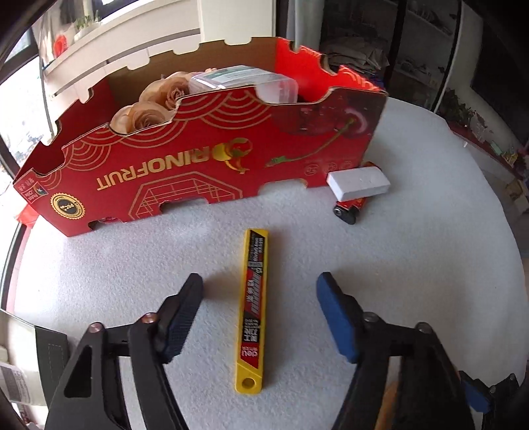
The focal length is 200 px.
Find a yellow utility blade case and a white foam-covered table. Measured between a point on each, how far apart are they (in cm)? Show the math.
Yellow utility blade case: at (253, 308), depth ≈ 10.8 cm
White foam-covered table: at (430, 265), depth ≈ 12.4 cm
Offset across the image ≈ 14.8 cm
Depth offset = 12.4 - 10.8 = 1.6 cm
Straight-line distance = √(offset across the image² + depth offset²) = √(14.8² + 1.6²) = 14.9 cm
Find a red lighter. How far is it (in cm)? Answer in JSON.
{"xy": [350, 205], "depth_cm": 14.2}
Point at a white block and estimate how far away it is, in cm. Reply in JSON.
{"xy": [359, 182], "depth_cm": 14.2}
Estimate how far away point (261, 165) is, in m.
0.131
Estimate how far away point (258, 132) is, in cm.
10.7
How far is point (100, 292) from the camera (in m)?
0.116
